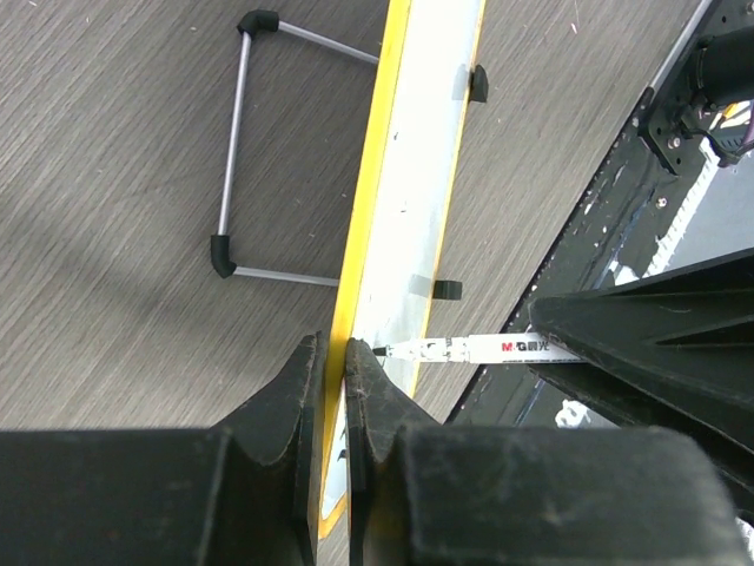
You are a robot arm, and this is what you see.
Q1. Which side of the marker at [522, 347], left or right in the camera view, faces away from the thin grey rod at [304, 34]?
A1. right

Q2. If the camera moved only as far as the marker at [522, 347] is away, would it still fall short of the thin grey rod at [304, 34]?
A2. yes

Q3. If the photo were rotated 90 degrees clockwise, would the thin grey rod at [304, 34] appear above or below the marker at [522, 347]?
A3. above

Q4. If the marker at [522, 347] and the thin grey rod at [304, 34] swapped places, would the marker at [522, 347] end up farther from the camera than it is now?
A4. yes

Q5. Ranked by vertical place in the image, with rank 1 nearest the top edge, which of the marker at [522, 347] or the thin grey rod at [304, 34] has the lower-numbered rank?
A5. the thin grey rod

